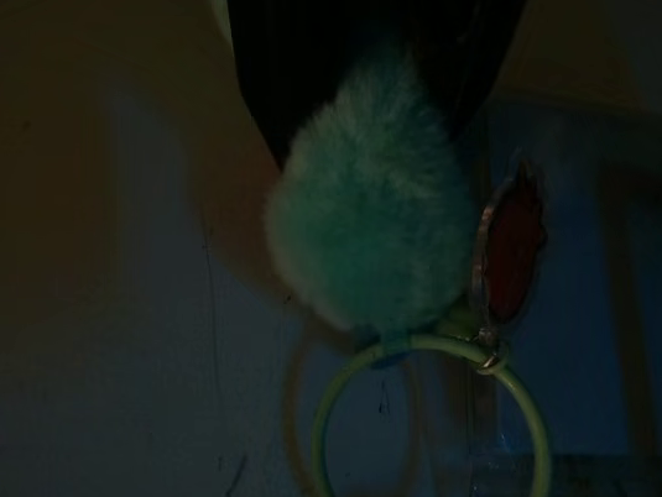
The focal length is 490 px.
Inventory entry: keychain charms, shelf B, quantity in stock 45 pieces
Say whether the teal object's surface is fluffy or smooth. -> Fluffy
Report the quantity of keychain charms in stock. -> There are 45 pieces in stock.
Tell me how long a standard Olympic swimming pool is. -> A standard Olympic swimming pool is 50 metres long.
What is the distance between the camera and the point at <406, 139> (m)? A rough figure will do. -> 0.07 m
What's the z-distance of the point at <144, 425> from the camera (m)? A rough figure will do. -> 0.10 m
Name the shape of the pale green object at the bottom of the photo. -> A round ring
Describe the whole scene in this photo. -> The photo is very dim and shows a fluffy teal pom-pom next to a pale green ring that runs off the bottom edge. A dark red charm with a clear border is attached to the ring on the right. A black shape comes in from the top, and the surface around everything is dark and hard to make out.
